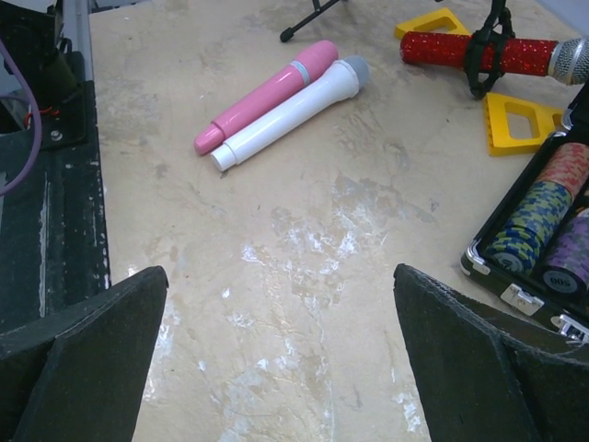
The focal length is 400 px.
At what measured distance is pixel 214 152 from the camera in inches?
17.83

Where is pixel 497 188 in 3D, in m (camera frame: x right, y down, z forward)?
(0.223, -0.036, 0.447)

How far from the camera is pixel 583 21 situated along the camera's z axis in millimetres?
611

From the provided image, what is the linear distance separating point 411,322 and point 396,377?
0.236m

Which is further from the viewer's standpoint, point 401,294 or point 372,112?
point 372,112

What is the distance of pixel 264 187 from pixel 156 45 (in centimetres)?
33.7

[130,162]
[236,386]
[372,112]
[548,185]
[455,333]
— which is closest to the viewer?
[455,333]

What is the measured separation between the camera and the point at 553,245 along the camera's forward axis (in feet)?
1.199

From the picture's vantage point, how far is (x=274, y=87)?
0.499m

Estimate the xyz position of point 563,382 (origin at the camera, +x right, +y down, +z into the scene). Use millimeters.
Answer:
(42, 25, 63)

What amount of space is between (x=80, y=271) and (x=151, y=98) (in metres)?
0.267

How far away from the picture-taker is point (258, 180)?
1.515 ft

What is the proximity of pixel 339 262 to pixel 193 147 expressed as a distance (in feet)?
0.767

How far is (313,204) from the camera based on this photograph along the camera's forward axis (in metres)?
0.440

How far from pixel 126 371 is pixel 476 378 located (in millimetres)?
92

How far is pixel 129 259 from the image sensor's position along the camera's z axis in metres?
0.407

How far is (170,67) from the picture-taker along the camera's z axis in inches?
23.02

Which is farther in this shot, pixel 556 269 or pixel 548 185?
pixel 548 185

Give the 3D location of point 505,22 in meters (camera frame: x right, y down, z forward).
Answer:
(0.251, -0.236, 0.483)

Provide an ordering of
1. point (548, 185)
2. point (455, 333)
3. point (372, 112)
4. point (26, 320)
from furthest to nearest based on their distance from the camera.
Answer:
1. point (372, 112)
2. point (548, 185)
3. point (26, 320)
4. point (455, 333)

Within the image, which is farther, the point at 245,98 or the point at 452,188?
the point at 245,98

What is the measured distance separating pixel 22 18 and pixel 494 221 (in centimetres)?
53.3

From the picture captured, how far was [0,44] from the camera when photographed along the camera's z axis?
433 millimetres
